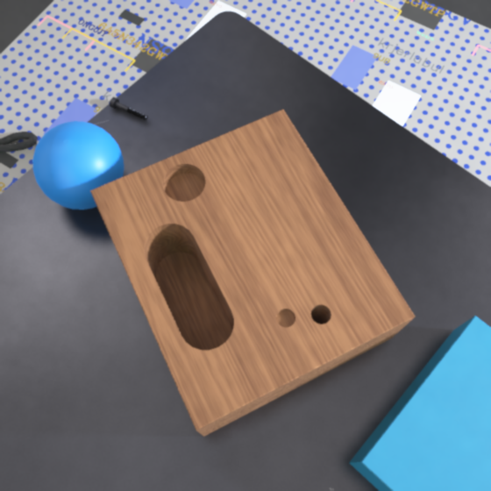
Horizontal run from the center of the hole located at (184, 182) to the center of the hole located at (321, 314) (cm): 11
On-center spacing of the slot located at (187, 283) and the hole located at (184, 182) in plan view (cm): 6
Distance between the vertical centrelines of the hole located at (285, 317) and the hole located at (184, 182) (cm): 10
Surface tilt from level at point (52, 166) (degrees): 36
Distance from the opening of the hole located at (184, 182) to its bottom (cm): 1
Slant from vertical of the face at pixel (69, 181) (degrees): 40
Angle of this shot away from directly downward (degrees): 22
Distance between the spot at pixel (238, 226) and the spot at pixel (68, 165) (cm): 11
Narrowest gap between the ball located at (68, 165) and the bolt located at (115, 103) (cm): 4
